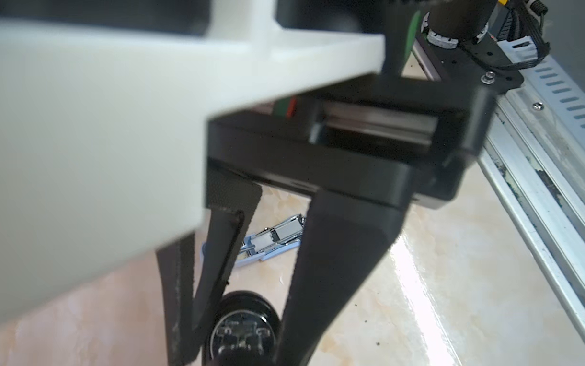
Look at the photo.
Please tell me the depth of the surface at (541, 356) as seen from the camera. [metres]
0.266 metres

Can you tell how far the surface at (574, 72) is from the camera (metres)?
0.421 metres

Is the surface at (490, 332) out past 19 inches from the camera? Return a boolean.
false

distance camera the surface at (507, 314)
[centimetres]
28.1 centimetres

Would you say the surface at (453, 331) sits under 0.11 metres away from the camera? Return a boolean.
false

